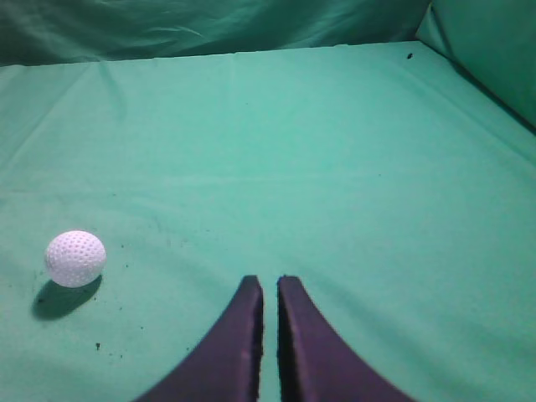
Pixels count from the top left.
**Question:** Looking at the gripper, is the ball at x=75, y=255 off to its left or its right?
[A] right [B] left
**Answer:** B

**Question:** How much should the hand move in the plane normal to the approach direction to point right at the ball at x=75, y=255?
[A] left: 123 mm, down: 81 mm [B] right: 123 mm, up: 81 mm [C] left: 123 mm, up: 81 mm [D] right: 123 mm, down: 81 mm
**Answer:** A

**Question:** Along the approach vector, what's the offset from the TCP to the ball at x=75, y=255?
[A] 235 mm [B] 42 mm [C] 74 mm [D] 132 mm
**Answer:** D

